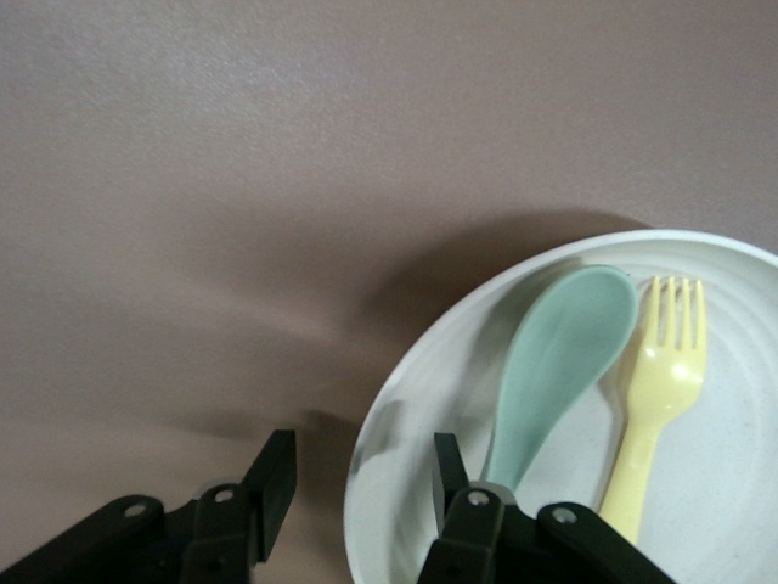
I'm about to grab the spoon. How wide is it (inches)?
~1.2 inches.
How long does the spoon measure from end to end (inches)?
~2.9 inches.
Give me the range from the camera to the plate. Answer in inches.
~8.1 inches.
